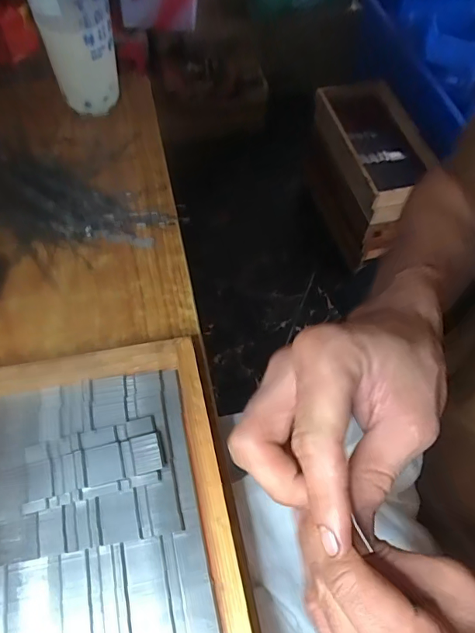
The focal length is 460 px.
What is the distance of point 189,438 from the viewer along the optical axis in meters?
0.302

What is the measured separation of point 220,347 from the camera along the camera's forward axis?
1203 millimetres

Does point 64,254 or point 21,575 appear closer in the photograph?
point 21,575

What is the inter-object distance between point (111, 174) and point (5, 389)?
0.257 m

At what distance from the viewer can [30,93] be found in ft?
1.777

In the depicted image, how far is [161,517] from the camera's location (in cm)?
27.2

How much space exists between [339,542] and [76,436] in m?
0.195

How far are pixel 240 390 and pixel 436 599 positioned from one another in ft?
3.029

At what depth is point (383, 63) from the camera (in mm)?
1396

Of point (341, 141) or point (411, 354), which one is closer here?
point (411, 354)

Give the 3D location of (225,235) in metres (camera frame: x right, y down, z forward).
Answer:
(-0.051, -0.231, 1.485)

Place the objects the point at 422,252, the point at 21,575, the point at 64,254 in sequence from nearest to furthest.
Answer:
the point at 21,575, the point at 422,252, the point at 64,254

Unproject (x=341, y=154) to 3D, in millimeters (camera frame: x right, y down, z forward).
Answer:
(269, -412, 1324)

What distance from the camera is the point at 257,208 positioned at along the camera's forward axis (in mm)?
1494

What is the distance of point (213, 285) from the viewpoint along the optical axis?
132.5 cm

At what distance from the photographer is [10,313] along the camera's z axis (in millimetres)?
377

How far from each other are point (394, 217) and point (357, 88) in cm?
43.5

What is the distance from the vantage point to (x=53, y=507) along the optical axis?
26.8cm

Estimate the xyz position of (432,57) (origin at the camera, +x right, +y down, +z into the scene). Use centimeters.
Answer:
(49.5, -64.7, 133.0)

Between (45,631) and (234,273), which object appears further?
(234,273)

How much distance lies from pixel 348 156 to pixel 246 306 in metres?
0.482

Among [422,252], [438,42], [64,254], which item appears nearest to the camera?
[422,252]

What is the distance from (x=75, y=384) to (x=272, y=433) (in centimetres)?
18.1
